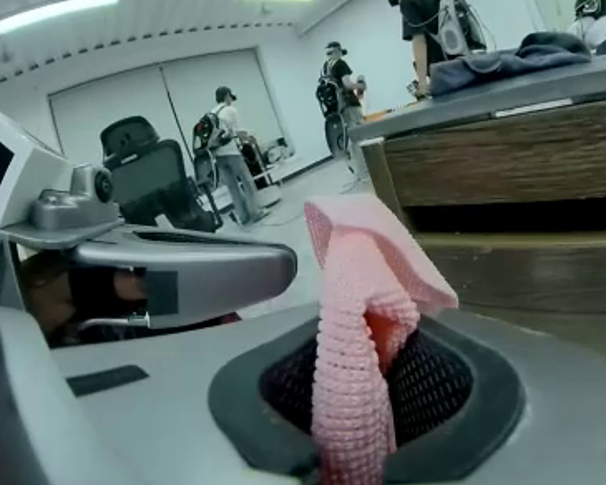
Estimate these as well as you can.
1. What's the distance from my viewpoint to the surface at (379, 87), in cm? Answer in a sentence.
I'd estimate 340 cm.
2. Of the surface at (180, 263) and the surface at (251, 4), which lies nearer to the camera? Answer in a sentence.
That's the surface at (180, 263).
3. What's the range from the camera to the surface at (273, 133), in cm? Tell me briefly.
Somewhere near 425 cm.
